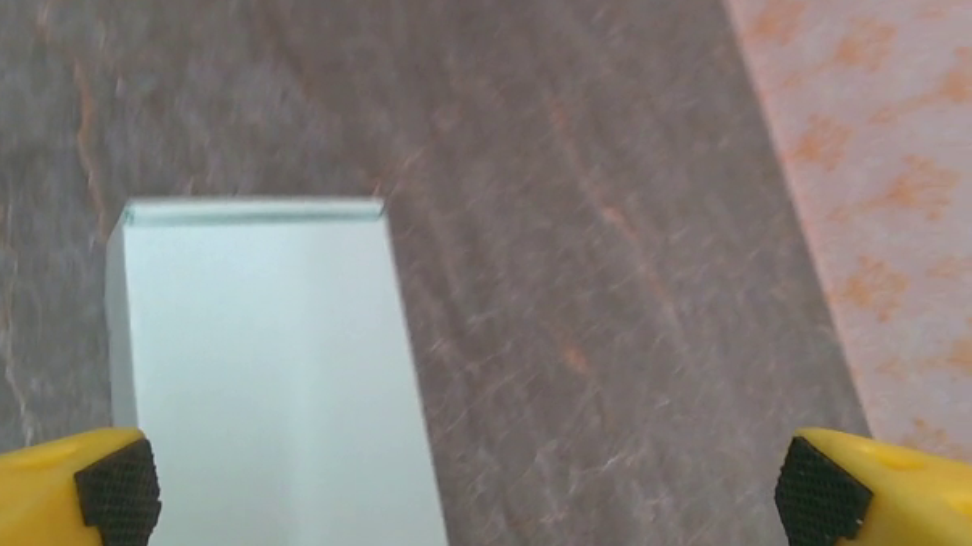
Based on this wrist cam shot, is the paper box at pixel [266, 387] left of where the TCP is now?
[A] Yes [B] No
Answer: A
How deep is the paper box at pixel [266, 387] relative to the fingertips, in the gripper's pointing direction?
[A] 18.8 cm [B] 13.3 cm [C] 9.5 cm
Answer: C
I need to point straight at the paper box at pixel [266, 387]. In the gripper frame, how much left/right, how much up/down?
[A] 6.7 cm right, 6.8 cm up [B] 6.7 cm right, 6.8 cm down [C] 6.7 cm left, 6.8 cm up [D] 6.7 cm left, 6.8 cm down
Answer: D
